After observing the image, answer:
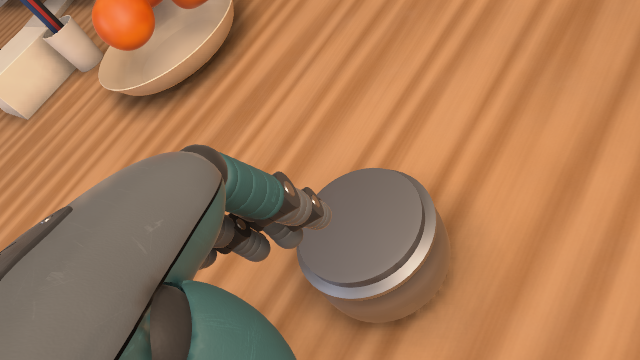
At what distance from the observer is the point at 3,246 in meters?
0.72

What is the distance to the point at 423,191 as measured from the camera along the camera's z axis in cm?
37.4

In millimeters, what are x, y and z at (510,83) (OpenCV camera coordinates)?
(185, -94, 480)

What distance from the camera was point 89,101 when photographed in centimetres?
88.3

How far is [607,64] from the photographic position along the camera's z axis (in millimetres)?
444

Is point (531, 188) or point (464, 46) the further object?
point (464, 46)

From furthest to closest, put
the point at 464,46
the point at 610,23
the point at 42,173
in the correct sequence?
the point at 42,173 → the point at 464,46 → the point at 610,23

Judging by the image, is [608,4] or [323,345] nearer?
[323,345]

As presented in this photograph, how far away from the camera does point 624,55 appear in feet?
1.45

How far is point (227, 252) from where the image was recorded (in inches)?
8.67

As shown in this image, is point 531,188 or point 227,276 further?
point 227,276

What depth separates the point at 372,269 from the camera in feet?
1.12

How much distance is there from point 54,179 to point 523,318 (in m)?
0.70

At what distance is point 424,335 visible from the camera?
372 millimetres

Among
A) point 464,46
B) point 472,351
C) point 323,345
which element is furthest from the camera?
point 464,46

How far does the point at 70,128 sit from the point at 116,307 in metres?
0.87

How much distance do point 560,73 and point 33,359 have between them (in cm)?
48.8

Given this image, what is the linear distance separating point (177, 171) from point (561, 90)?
422 millimetres

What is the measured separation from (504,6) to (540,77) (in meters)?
0.13

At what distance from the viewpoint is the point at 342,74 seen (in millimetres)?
606

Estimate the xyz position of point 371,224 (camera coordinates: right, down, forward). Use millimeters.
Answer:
(38, 33, 363)

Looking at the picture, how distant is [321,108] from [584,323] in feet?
1.17

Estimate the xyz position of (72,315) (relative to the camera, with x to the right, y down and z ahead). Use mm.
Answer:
(-39, 21, 78)
